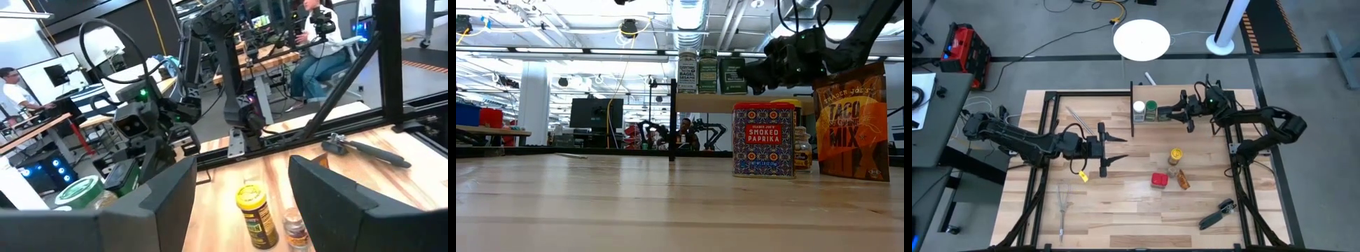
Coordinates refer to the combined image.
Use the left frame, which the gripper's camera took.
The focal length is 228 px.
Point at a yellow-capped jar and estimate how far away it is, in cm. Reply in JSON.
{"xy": [253, 214], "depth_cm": 35.3}
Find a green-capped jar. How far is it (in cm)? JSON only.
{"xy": [77, 192], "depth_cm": 22.8}
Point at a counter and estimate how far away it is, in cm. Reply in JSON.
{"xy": [392, 185], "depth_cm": 41.8}
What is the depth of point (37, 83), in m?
3.69
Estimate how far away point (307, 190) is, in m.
0.09
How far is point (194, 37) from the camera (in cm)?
49.6
